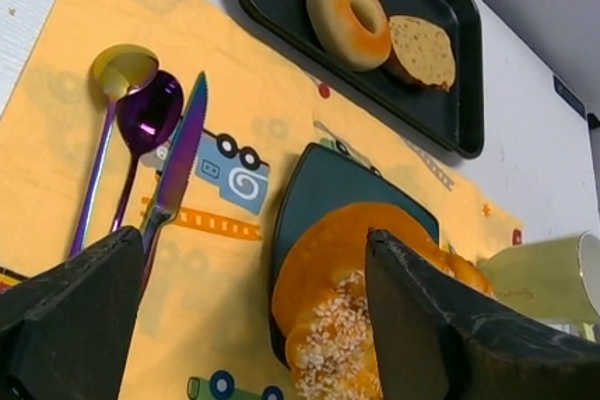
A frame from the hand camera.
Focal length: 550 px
Relative to the hand, does the purple spoon at <150, 111> fall on the left or right?
[a] left
[b] right
a
How far ahead of the fingertips, along the approach axis, is the mug at <557, 279>?
[a] 9.6in
[b] 6.3in
[c] 14.8in
b
my fingertips and the purple knife at <165, 202>, less than 21in apart?
[a] No
[b] Yes
b
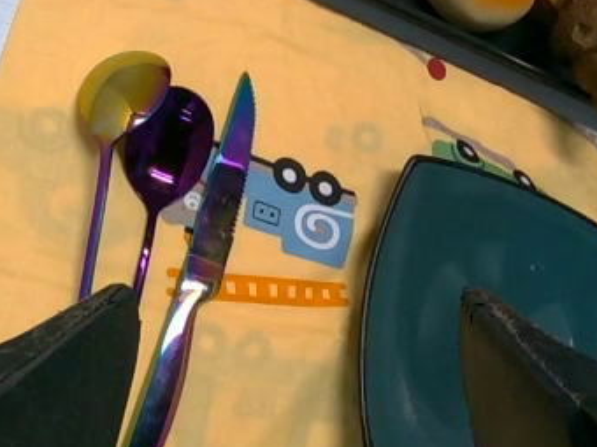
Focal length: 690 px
Relative to the hand, does the knife at <215, 227> fall on the left or right?
[a] left
[b] right
a
How far ahead of the fingertips, along the approach axis, is the knife at <215, 227>?
[a] 2.7in
[b] 5.0in
b
my fingertips and the yellow spoon at <125, 86>, less than 19in apart?
[a] Yes
[b] No
a
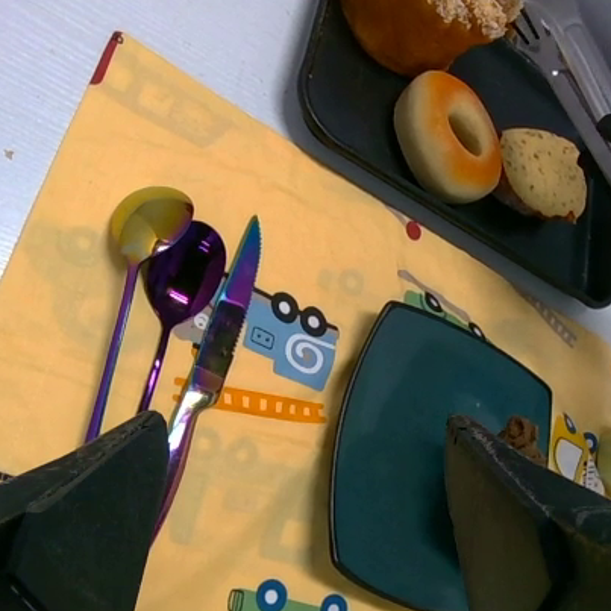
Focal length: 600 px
Relative to the hand, does the knife at <217, 347> fall on the left or right?
[a] right
[b] left
b
How far ahead of the fingertips, along the approach axis, is the plate at <422, 370>?
[a] 11.7in
[b] 6.3in
b
my fingertips and the purple spoon at <182, 278>, less than 20in apart?
[a] Yes
[b] No
a
